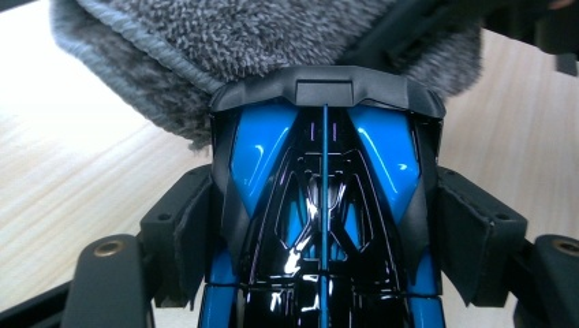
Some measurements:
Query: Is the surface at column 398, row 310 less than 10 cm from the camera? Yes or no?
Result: yes
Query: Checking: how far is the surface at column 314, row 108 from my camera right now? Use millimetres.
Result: 83 mm
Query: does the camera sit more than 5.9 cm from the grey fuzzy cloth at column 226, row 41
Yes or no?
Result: yes
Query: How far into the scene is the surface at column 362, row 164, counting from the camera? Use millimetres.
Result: 79 mm
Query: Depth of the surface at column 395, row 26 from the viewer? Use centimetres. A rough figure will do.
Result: 10 cm
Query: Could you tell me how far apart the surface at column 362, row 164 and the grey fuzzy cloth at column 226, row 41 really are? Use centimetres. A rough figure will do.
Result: 6 cm
